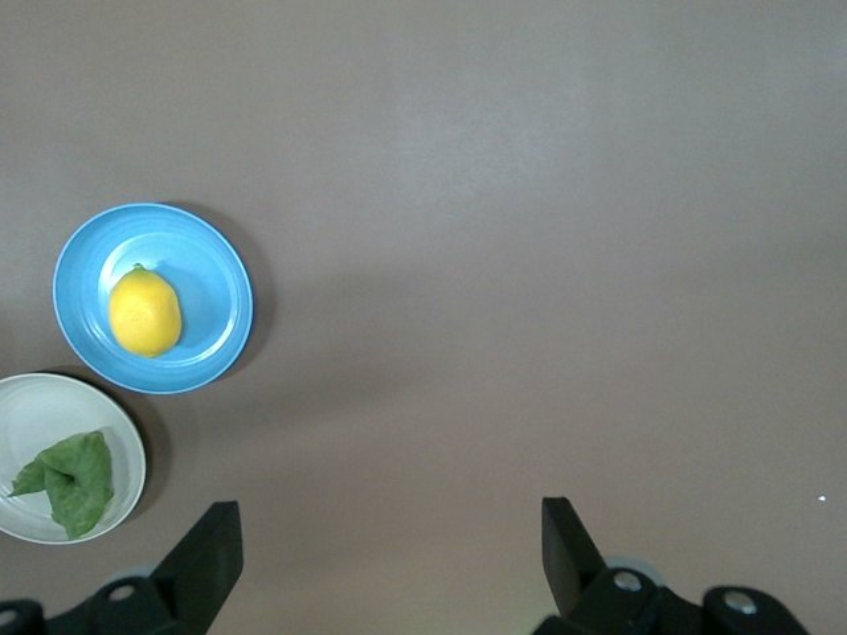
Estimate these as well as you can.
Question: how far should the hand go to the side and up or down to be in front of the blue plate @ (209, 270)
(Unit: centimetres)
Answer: Left by 21.2 centimeters, then up by 6.8 centimeters

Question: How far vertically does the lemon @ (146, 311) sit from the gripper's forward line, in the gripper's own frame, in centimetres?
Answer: Up by 3.0 centimeters

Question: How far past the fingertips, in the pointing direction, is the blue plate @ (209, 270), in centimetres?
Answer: 38.2 centimeters

